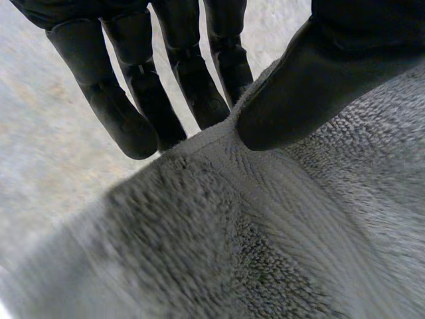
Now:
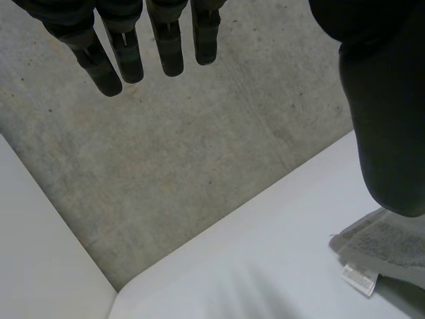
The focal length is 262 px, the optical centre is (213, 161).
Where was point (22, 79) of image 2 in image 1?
out of view
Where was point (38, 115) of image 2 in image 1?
out of view
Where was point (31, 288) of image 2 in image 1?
out of view
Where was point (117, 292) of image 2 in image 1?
out of view
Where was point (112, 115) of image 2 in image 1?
[37, 121]
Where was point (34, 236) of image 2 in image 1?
out of view
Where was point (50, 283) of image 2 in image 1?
out of view
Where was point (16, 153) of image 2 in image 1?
out of view
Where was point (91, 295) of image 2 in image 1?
out of view
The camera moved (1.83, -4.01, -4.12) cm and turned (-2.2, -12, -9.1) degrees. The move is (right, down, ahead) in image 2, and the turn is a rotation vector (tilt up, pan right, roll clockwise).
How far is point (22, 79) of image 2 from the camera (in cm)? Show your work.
In image 1: out of view, so can't triangulate
Depth ~ 62.3 cm
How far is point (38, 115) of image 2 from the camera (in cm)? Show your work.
In image 1: out of view, so can't triangulate
Depth ~ 63.2 cm
